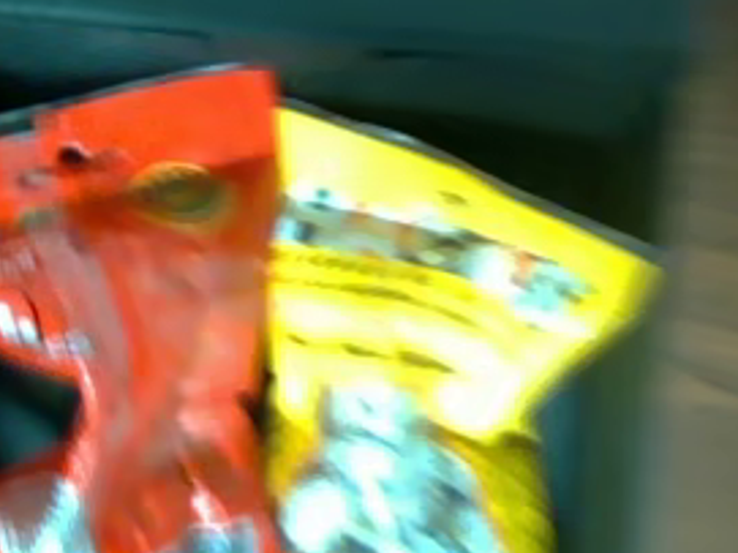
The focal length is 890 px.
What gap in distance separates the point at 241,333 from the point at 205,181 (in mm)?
43

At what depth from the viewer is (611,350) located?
266mm

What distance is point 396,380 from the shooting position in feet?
0.860

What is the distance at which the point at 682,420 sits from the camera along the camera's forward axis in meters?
0.298

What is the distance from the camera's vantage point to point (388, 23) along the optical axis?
0.738 feet

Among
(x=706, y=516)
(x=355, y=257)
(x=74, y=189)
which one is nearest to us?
(x=74, y=189)

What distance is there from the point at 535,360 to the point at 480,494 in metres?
0.046

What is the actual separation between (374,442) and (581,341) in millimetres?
67

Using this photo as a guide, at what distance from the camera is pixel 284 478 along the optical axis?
26.0cm

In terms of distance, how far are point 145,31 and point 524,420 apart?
16.5cm

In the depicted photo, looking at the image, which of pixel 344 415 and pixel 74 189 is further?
pixel 344 415

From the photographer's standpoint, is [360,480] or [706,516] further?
[706,516]

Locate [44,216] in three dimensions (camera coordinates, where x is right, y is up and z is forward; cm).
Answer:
(-8.3, 1.5, 22.4)

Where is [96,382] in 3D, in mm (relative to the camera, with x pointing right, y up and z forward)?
(-71, -28, 227)

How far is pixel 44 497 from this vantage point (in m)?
0.228

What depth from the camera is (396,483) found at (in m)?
0.260

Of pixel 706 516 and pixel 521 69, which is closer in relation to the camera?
pixel 521 69

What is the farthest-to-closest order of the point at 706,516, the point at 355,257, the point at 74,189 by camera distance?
the point at 706,516, the point at 355,257, the point at 74,189

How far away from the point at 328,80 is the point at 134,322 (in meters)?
0.082

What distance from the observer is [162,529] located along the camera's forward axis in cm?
23.4

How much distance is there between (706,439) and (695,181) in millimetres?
87

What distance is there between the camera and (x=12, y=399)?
0.939 ft

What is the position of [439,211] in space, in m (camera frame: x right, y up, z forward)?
(0.019, 0.017, 0.240)
